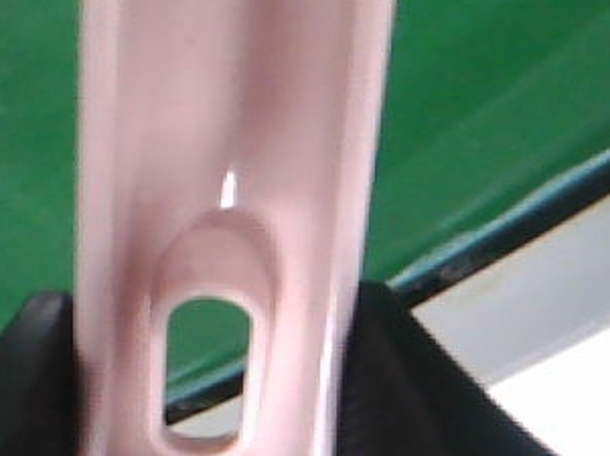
Of the two, the spot at pixel x=71, y=371 and the spot at pixel x=592, y=92, the farther is the spot at pixel x=592, y=92.
With the spot at pixel x=80, y=288 set to zero depth, the spot at pixel x=416, y=59 sits at 108 mm.
Looking through the camera, the spot at pixel x=305, y=300 is about 119 mm away.
